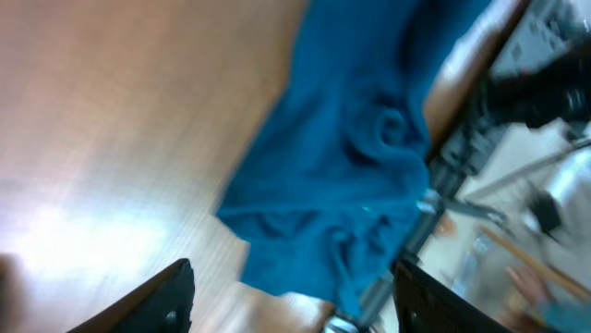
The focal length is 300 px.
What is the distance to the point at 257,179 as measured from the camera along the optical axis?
0.32m

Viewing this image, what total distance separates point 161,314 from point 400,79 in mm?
345

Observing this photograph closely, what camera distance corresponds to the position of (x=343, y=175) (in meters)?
0.32

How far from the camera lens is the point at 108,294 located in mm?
363

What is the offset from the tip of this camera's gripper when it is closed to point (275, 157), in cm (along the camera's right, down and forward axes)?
(-2.1, -4.4, 23.1)

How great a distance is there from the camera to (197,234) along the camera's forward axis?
36.6cm

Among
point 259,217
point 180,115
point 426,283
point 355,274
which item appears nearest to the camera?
point 426,283

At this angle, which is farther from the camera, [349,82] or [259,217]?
[349,82]

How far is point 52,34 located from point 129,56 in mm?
75

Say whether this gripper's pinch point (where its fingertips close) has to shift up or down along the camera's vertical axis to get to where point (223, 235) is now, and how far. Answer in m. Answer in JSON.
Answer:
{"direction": "down", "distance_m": 0.051}

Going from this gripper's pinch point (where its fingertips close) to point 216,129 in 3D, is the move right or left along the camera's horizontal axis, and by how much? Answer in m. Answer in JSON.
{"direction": "left", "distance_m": 0.091}

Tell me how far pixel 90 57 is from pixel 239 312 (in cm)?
34.8

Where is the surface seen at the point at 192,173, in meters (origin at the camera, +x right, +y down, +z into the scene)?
(-0.122, 0.007, 0.352)

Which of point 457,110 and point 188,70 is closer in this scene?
point 188,70

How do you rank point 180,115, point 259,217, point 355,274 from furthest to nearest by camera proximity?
1. point 355,274
2. point 180,115
3. point 259,217

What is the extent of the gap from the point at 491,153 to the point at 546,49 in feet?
0.46

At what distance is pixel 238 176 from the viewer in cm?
34.6

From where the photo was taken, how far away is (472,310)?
0.06m

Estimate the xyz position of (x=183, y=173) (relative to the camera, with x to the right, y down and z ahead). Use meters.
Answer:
(-0.132, 0.007, 0.351)

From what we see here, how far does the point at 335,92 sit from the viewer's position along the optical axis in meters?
0.34

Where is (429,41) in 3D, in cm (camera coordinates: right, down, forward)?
(14.5, -13.6, 32.1)

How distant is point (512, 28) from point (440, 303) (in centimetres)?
44.8

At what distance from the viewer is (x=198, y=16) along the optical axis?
1.059 feet

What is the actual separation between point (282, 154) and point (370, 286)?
0.22 meters

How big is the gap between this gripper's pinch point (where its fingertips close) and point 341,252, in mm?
295

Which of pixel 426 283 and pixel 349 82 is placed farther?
pixel 349 82

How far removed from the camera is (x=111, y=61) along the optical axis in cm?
31.8
